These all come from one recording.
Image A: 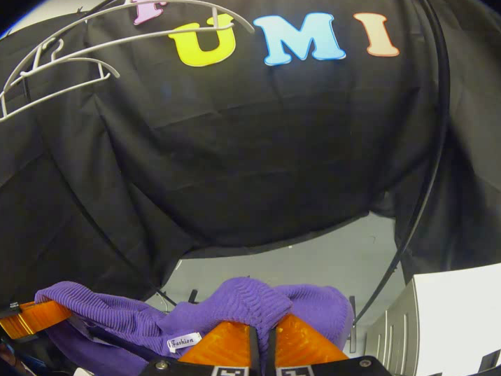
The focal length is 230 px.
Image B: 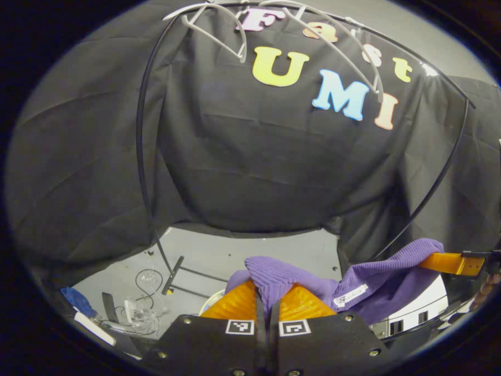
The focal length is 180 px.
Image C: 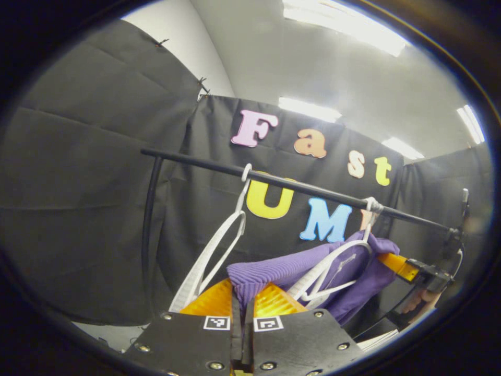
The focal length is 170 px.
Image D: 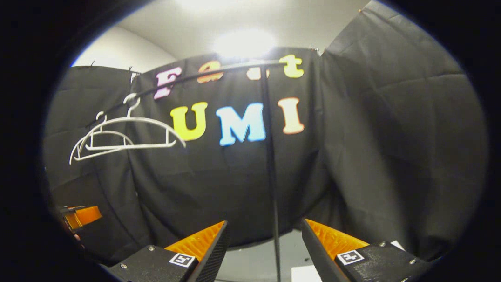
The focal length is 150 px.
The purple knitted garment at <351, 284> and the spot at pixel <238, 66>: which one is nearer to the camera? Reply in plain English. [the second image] The purple knitted garment at <351, 284>, by the look of it.
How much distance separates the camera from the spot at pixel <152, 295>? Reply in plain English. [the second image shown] The camera is 0.678 m from the spot at pixel <152, 295>.
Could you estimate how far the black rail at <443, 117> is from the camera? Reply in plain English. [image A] It's 0.218 m away.
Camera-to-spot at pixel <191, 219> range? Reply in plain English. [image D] Depth: 1.029 m.
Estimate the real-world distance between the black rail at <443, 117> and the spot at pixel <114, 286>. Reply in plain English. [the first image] My estimate is 1.623 m.
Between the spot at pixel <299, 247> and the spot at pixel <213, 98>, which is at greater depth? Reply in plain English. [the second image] Probably the spot at pixel <299, 247>.
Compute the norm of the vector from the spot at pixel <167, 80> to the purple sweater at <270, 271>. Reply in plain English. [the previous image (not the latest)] Looks like 1.247 m.
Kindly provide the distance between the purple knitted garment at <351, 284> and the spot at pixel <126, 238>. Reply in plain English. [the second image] They're about 1.176 m apart.
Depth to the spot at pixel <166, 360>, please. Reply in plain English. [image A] Estimated at 0.061 m.
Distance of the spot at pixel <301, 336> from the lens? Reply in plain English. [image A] About 0.089 m.
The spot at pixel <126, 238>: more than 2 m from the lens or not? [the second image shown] No.
